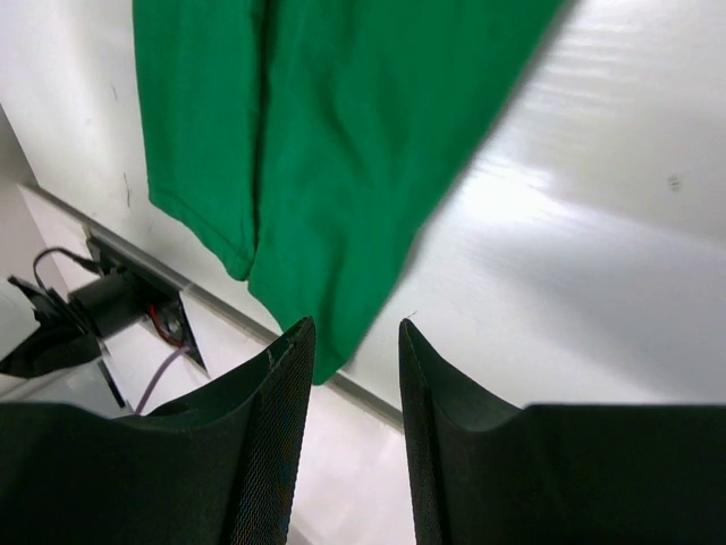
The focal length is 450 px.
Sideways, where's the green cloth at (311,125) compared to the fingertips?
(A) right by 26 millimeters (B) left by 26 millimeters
(B)
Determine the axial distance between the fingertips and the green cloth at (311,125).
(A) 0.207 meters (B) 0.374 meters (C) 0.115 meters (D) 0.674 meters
(C)
